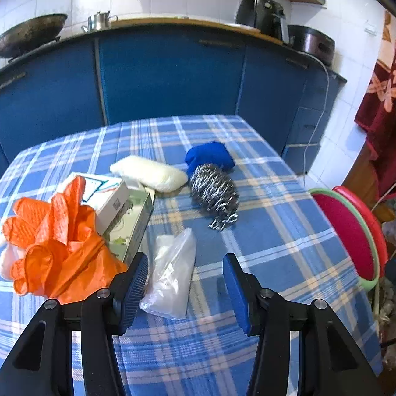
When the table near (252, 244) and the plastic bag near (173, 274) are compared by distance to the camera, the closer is the plastic bag.
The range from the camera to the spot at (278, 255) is 7.0 inches.
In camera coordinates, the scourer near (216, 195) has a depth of 7.2 inches.
